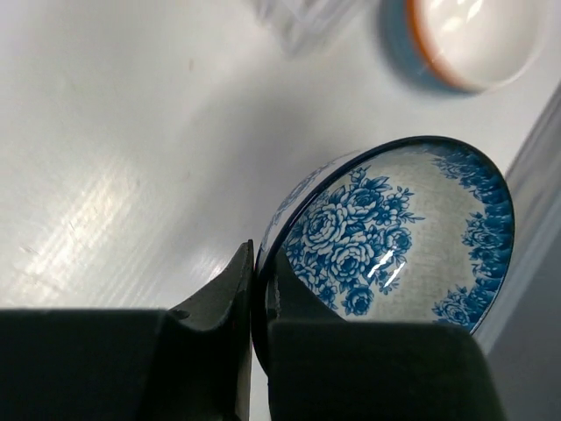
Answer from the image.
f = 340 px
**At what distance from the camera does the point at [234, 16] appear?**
About 24.0 centimetres

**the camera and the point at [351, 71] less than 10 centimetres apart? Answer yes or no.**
No

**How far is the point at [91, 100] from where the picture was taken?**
About 21.8 centimetres

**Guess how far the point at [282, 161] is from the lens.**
About 26.0 centimetres

